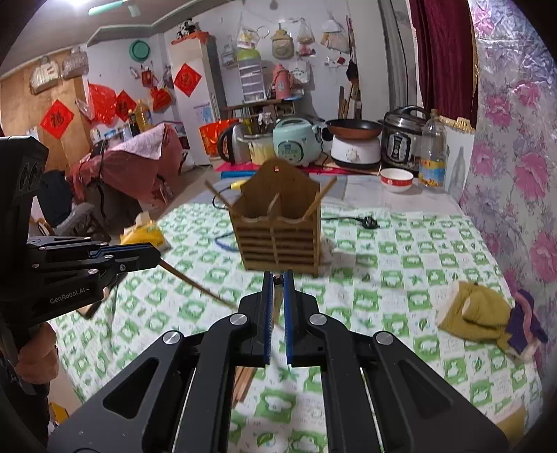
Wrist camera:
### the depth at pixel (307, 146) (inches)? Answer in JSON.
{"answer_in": 34}

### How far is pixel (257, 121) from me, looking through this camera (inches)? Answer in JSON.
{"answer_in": 78}

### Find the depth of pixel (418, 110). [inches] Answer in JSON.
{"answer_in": 27}

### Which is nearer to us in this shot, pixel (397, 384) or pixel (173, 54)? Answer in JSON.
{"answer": "pixel (397, 384)"}

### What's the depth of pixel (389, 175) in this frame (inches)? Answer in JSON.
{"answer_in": 26}

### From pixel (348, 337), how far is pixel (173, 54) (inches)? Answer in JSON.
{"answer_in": 118}

